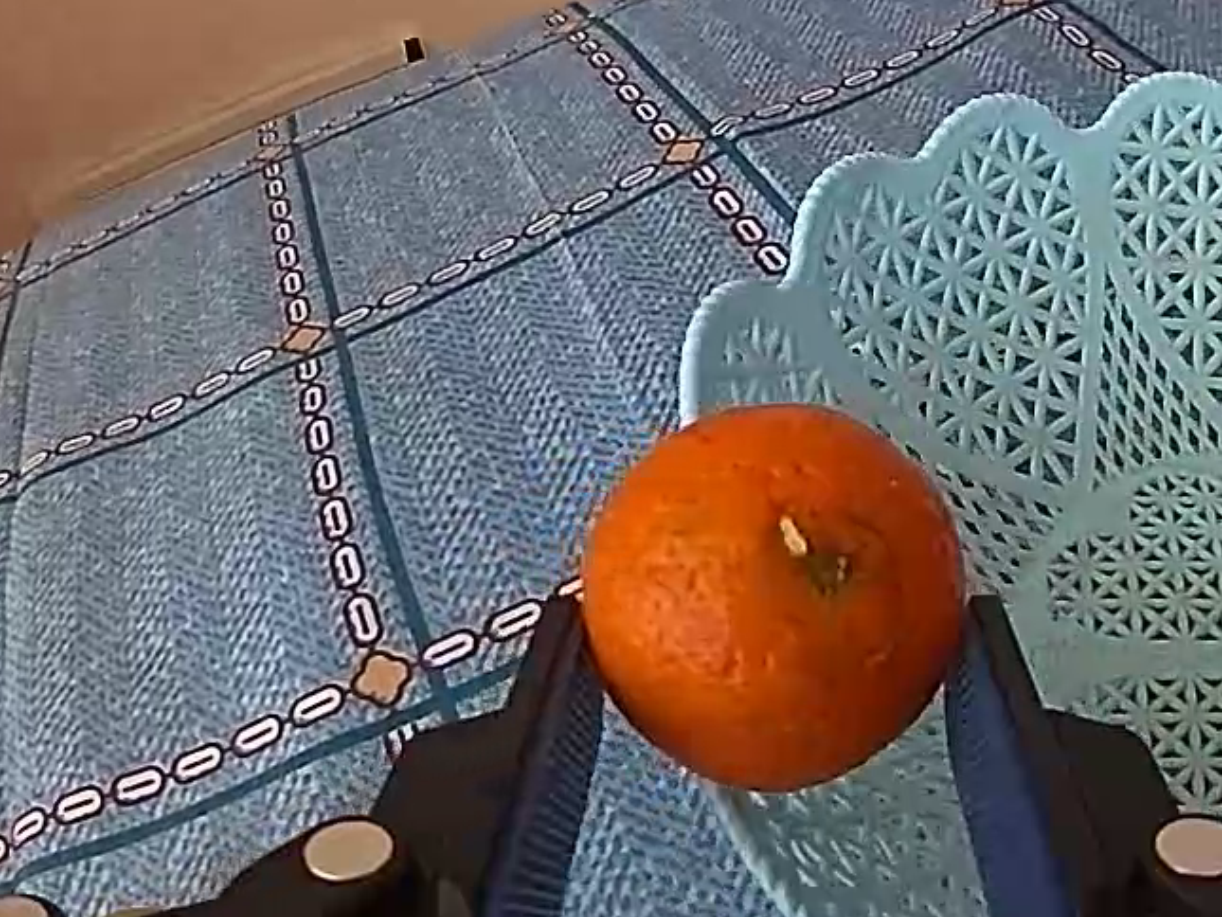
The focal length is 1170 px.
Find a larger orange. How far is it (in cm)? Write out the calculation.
Position in the image: (772, 565)
Edges: (620, 707), (923, 479)
Size in pixels = sqrt((923 - 620)**2 + (707 - 479)**2) = 379 px
Actual size ~ 3.6 cm
Depth = focal length * actual size / size in pixels = 1170 * 3.6 / 379 = 11.1 cm
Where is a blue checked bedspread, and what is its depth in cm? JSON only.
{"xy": [88, 573], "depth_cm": 26.3}
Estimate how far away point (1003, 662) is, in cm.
10.3
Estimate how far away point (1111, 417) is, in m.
0.234
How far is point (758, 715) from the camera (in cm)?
10.2
